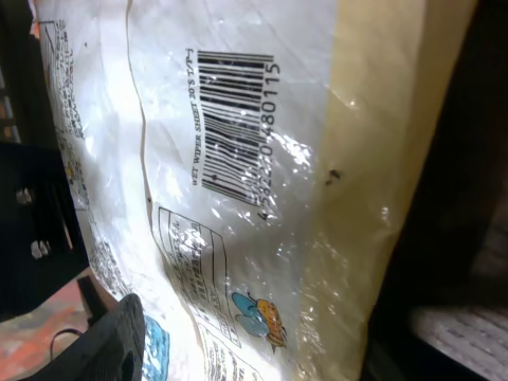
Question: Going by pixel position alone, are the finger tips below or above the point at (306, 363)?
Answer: above

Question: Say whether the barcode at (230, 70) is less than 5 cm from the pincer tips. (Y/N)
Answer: N

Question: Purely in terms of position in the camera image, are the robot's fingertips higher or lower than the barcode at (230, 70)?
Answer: lower

